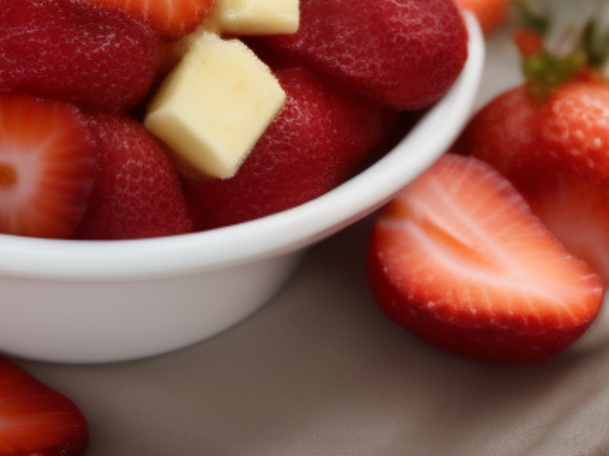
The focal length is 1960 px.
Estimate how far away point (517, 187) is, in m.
0.356
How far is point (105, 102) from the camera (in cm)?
30.6
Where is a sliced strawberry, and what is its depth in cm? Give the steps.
Position in the image: (477, 268)
Endpoints: (385, 208), (582, 333)
Span in pixels = √((582 - 385)² + (333 - 208)²) = 233 px
True span ≈ 4.0 cm
Distance from the camera = focal length × true span / span in pixels = 1960 × 4.0 / 233 = 33.6 cm
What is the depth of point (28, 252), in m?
0.295
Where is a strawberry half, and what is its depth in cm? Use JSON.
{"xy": [4, 167], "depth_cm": 29.8}
